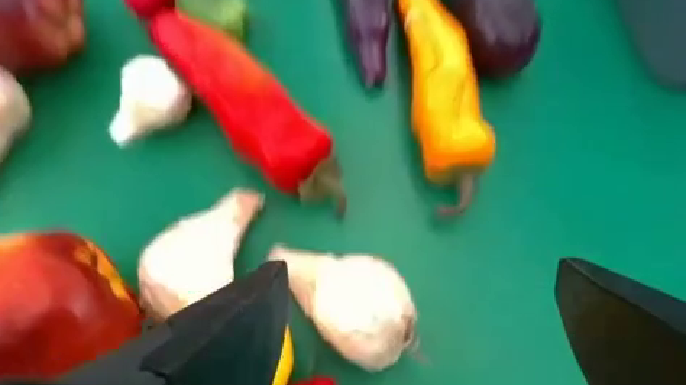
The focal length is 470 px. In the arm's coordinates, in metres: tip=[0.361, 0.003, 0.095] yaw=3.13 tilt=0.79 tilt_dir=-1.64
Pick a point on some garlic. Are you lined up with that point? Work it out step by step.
Garlic: pixel (350, 304)
Spot straight below the gripper: (389, 338)
Gap right in the image ~ -0.015 m
Gap up in the image ~ 0.012 m
Image right, in the arm's axes = (cos(yaw), sin(yaw)) = (cos(3.13), sin(3.13)) = (-1.000, 0.012)
Image up, in the arm's axes = (-sin(yaw), cos(yaw)) = (-0.012, -1.000)
Move = gap right * image right + gap up * image up = -0.015 * (-1.000, 0.012) + 0.012 * (-0.012, -1.000) = (0.015, -0.012) m
Goal = tip + move = (0.361, 0.003) + (0.015, -0.012) = (0.376, -0.009) m
Distance to move = sqrt(0.015**2 + (-0.012)**2) = 0.019 m
Lined up (within 0.02 m)? 0.019 < 0.02, so yes
